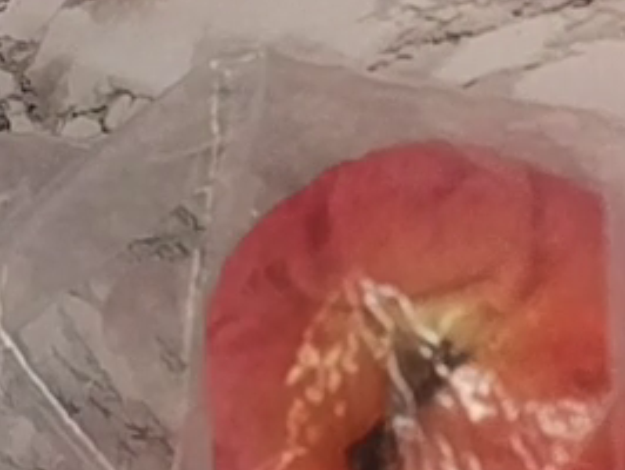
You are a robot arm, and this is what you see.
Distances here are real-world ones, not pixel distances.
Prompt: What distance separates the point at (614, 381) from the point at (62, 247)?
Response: about 17.0 cm

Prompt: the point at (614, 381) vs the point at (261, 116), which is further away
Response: the point at (261, 116)

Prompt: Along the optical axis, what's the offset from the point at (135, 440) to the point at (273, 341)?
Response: about -7.2 cm

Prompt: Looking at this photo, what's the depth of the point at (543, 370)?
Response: about 9.5 cm

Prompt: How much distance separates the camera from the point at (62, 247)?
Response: about 22.4 cm

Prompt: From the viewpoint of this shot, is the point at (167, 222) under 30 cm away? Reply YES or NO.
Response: YES

